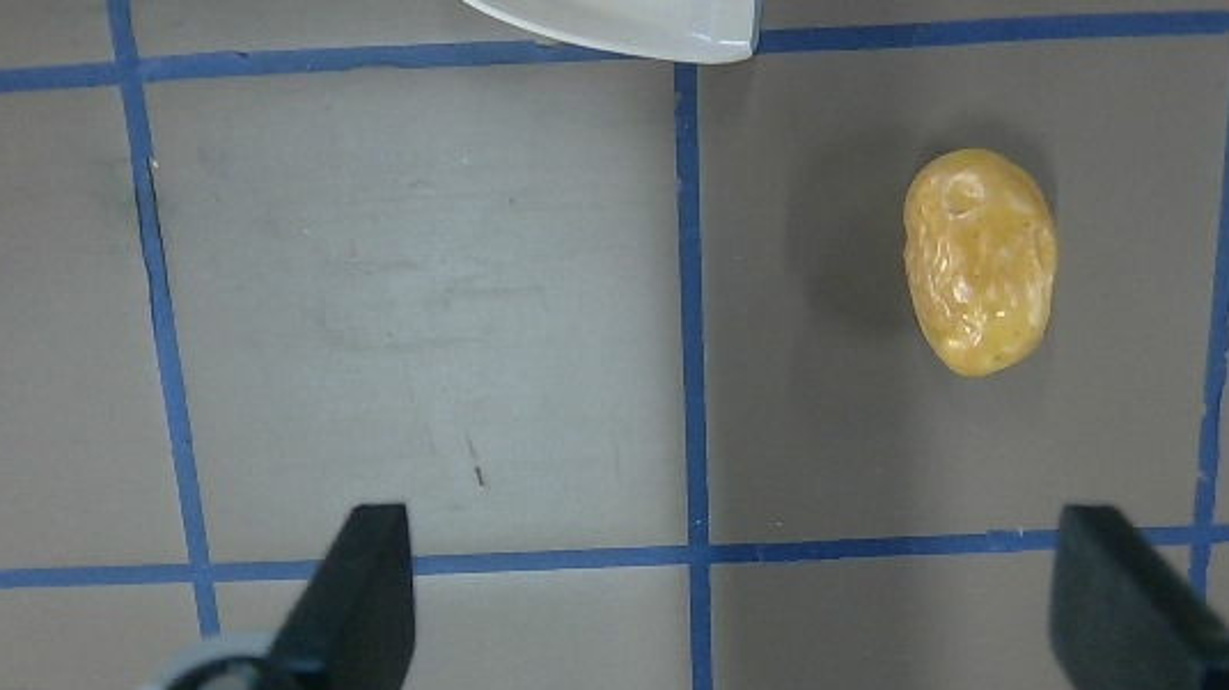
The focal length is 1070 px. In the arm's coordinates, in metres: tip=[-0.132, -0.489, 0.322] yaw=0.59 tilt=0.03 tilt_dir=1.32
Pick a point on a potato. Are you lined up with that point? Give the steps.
Potato: at (977, 264)
Where the gripper would land: (684, 239)
Offset right in the image ≈ 0.118 m
Offset up in the image ≈ -0.006 m
Image right, in the arm's axes = (cos(yaw), sin(yaw)) = (cos(0.59), sin(0.59)) = (0.831, 0.556)
Image up, in the arm's axes = (-sin(yaw), cos(yaw)) = (-0.556, 0.831)
Move = offset right × image right + offset up × image up = 0.118 × (0.831, 0.556) + (-0.006) × (-0.556, 0.831) = (0.101, 0.061) m
Goal = tip + move = (-0.132, -0.489) + (0.101, 0.061) = (-0.031, -0.428) m
Length of the move = √(0.101² + 0.061²) = 0.118 m
Lined up (within 0.02 m)? 0.118 ≥ 0.02, so no
